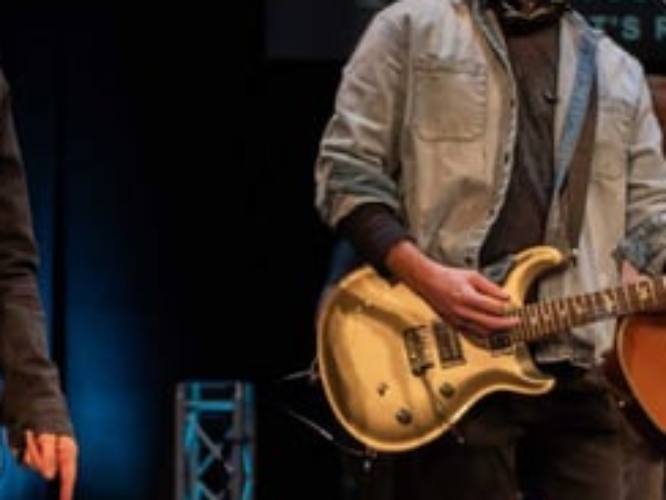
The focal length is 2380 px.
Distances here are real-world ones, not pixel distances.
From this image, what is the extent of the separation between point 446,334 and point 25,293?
0.91 m

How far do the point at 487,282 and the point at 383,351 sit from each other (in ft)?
1.04

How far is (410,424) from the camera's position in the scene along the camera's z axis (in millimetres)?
4286

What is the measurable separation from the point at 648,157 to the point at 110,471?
5662mm

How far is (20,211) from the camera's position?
375 cm

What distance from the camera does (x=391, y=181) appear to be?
4365 millimetres

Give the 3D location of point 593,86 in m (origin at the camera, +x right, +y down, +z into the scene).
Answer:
(0.49, -0.31, 4.43)

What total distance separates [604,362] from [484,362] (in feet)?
1.33

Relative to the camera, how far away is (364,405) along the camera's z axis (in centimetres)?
437

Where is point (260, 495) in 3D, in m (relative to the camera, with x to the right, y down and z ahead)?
(-0.31, 1.05, 10.21)

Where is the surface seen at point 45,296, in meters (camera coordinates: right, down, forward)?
(-1.14, 0.18, 9.47)

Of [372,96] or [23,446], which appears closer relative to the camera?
[23,446]

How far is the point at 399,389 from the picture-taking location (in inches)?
170

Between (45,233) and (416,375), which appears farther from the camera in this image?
(45,233)

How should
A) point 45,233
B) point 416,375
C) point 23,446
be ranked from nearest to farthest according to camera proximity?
point 23,446 < point 416,375 < point 45,233

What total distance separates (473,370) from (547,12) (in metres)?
0.72

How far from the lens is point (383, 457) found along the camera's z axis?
723cm

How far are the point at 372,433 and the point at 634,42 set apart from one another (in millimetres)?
5424

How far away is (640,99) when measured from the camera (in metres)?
4.52

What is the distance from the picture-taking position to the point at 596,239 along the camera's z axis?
14.5ft

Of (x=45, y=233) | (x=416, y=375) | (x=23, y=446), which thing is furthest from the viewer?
(x=45, y=233)

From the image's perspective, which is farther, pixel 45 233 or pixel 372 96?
pixel 45 233

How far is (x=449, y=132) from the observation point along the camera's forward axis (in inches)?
171
